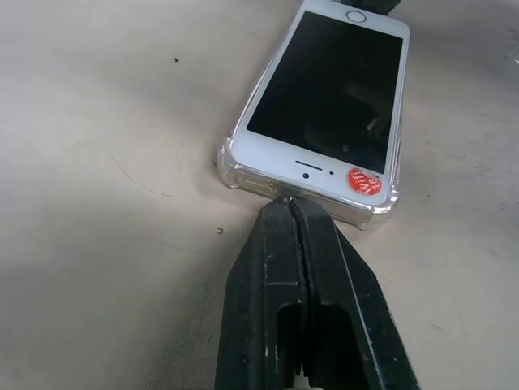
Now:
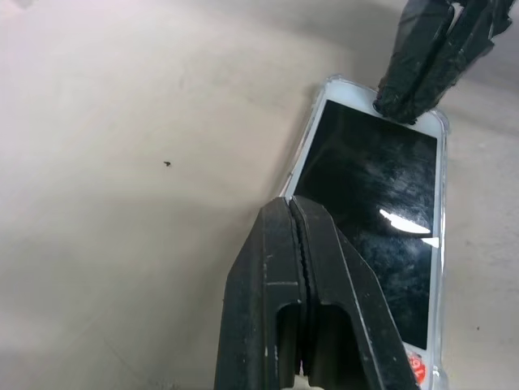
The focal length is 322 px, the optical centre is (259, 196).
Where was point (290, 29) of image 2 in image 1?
out of view
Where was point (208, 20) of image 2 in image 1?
out of view
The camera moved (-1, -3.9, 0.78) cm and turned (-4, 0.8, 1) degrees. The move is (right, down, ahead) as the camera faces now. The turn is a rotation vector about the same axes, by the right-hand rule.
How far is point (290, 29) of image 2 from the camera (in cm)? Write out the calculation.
In image 1: out of view, so can't triangulate
Depth by eye ≈ 15.7 cm
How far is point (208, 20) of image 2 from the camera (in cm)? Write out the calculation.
In image 1: out of view, so can't triangulate
Depth by eye ≈ 15.3 cm
